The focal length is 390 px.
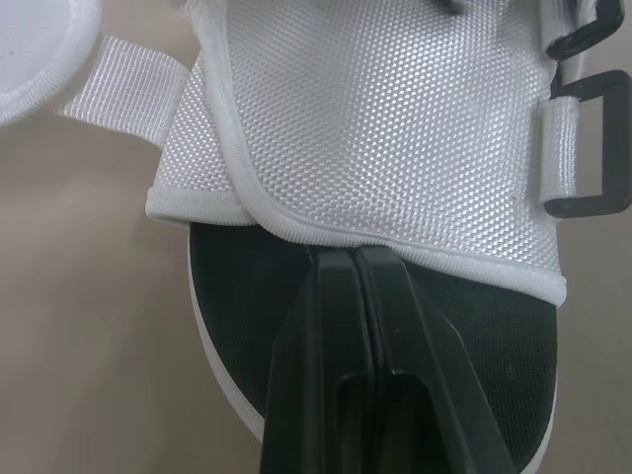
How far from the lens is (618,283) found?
106mm

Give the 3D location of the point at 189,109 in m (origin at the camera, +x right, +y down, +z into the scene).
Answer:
(-0.035, -0.033, 0.104)

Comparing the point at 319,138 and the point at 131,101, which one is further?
the point at 131,101

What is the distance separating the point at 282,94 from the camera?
0.100 meters

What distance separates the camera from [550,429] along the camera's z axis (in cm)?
8.7

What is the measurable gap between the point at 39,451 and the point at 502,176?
5.18 inches

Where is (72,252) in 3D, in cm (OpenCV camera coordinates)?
(-7.4, 0.6, 11.6)

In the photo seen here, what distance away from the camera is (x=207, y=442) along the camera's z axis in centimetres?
8.8

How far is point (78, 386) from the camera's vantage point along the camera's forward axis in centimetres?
9.7

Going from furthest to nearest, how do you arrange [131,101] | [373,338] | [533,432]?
[131,101]
[533,432]
[373,338]

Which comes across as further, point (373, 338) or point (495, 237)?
point (495, 237)

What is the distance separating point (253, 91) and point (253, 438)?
0.084 m

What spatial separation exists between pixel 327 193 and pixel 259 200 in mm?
16

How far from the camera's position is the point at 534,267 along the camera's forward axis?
98 mm

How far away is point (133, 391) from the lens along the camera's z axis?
0.312 ft

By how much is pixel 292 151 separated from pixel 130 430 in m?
0.077

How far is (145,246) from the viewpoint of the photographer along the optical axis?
11.4 centimetres

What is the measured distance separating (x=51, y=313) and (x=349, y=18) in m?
0.115

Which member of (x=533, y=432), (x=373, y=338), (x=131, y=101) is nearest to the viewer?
(x=373, y=338)

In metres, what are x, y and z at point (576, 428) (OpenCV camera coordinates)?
(0.060, 0.046, 0.090)

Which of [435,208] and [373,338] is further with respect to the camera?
[435,208]

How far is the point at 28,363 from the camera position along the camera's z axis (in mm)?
100

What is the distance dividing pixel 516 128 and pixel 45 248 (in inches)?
5.61
